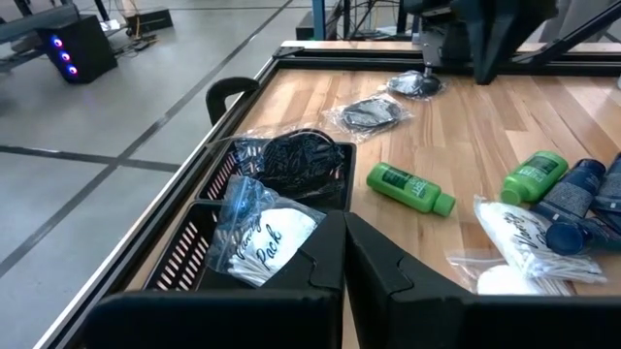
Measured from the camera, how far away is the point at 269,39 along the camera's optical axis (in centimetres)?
391.3

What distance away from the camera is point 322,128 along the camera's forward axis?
510mm

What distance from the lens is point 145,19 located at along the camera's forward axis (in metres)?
4.37

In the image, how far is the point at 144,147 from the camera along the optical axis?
223.9 centimetres

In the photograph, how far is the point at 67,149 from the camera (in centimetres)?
230.9

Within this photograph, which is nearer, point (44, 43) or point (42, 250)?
point (42, 250)

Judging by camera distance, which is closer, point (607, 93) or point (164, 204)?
point (164, 204)

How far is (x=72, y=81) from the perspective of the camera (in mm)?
3318

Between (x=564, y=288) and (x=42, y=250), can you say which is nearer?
(x=564, y=288)

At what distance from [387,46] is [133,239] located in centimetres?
69.5

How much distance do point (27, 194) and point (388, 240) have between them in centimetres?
256.1

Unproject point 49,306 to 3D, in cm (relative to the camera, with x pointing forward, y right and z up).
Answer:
(130.3, -110.4, -54.6)

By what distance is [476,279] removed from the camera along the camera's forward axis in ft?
0.94

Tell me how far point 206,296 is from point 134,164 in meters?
2.38

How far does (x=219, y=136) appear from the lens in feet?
1.59

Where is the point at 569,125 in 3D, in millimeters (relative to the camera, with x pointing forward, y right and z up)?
(475, 392, 78)

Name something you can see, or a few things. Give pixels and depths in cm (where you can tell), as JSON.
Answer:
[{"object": "white crinkly packet", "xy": [259, 241], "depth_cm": 28.5}, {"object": "clear bag", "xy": [295, 154]}]

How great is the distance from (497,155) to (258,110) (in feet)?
1.29
